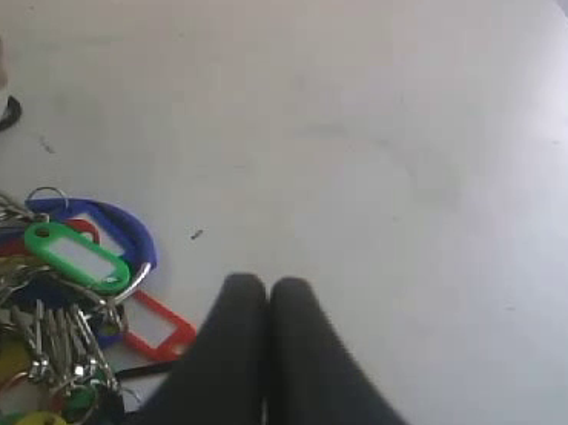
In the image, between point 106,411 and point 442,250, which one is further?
point 442,250

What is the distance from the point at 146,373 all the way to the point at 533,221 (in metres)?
0.197

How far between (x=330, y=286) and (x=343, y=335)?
0.026m

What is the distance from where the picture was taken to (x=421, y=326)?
0.323 m

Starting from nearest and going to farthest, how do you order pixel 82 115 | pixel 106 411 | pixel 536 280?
pixel 106 411, pixel 536 280, pixel 82 115

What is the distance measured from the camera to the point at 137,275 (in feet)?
1.050

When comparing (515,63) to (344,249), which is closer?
(344,249)

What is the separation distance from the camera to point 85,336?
288mm

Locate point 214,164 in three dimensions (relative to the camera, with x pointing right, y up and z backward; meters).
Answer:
(-0.036, 0.025, -0.391)

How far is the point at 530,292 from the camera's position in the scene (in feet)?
1.114

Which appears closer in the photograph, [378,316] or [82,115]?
[378,316]

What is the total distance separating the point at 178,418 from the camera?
8.0cm

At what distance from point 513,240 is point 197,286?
14.9cm

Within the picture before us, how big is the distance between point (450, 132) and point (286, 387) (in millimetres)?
351

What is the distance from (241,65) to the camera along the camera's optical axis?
1.518 ft

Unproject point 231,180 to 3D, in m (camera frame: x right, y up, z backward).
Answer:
(-0.027, 0.016, -0.383)

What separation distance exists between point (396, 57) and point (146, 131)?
17.1 centimetres

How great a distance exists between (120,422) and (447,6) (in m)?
0.378

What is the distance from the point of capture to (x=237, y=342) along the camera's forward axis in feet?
0.313

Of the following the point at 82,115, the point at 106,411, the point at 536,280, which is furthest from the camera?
the point at 82,115

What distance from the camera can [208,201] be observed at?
37.0 cm

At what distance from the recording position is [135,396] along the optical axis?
0.288 meters

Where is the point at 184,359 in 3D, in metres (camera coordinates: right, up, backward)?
(-0.012, -0.017, -0.092)
